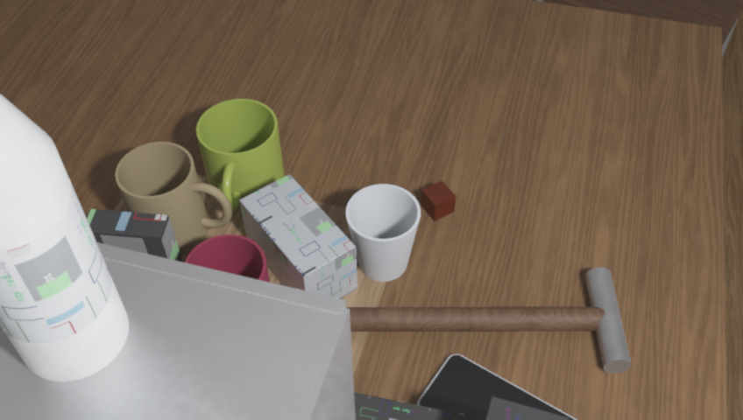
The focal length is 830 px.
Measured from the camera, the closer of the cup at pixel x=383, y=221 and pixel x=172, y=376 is pixel x=172, y=376.
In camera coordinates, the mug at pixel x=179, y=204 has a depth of 859mm.
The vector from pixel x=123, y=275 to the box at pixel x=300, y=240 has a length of 346mm.
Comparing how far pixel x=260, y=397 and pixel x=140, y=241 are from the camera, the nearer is pixel x=260, y=397.
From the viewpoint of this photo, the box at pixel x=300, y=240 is 834mm away.
